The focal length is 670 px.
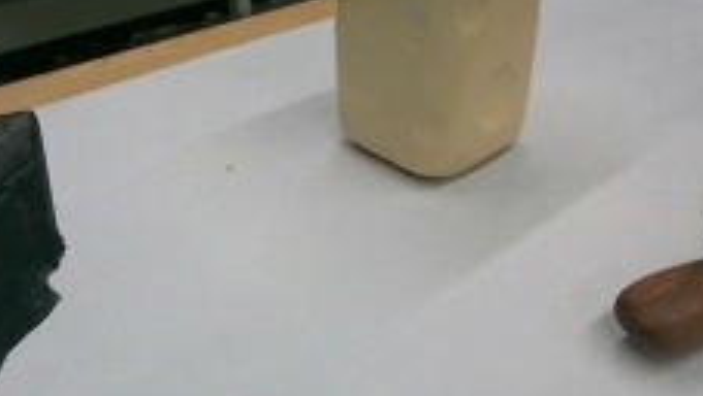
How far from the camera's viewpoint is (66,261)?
29.4 centimetres

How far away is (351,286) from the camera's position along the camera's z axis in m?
0.28

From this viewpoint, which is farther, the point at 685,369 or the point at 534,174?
the point at 534,174

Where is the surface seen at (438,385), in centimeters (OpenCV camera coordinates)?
(3.0, 6.5, 23.9)

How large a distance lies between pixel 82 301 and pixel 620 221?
0.24 meters

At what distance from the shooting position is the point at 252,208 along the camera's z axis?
327 mm

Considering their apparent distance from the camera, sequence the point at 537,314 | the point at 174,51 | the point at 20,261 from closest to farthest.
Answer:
the point at 20,261, the point at 537,314, the point at 174,51

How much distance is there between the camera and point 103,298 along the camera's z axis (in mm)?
274

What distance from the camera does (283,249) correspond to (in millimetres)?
301

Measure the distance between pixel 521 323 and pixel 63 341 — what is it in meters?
0.17

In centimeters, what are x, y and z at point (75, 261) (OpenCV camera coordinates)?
(-12.1, 2.8, 29.4)

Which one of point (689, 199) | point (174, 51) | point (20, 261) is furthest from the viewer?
point (174, 51)

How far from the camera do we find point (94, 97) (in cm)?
43.4

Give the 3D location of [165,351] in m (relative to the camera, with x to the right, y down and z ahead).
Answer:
(-0.069, 0.057, 0.251)

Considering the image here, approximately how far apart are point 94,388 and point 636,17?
0.50 meters

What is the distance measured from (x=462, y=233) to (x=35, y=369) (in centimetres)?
18.5

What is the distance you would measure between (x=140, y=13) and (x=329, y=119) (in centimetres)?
157.3

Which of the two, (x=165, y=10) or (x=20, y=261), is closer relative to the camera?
(x=20, y=261)

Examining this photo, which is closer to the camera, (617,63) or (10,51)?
(617,63)

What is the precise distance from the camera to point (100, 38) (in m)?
1.78

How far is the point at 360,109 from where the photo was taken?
1.139 feet

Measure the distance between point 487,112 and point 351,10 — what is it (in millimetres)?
84

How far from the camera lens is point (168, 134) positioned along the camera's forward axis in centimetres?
39.0
